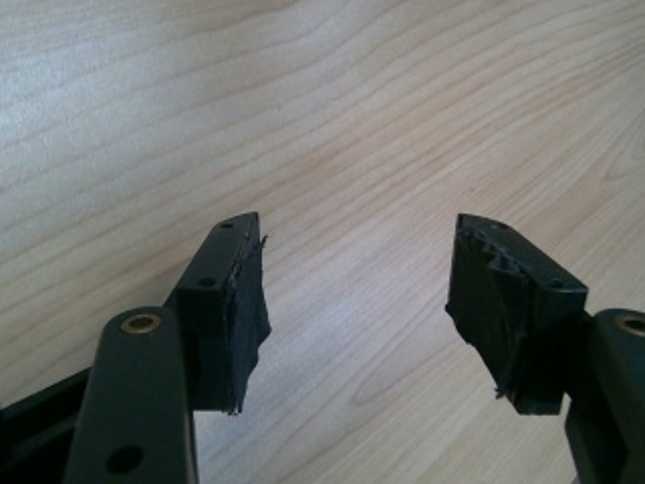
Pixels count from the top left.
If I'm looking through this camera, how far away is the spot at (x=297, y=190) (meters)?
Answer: 0.139 m
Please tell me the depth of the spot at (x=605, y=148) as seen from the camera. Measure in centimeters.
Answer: 23.3 cm
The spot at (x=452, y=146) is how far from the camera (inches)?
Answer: 6.8 in
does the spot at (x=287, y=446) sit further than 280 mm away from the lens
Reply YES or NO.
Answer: NO
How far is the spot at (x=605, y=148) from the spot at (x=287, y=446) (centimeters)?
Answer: 21.9 cm
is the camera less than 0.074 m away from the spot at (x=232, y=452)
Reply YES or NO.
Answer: NO
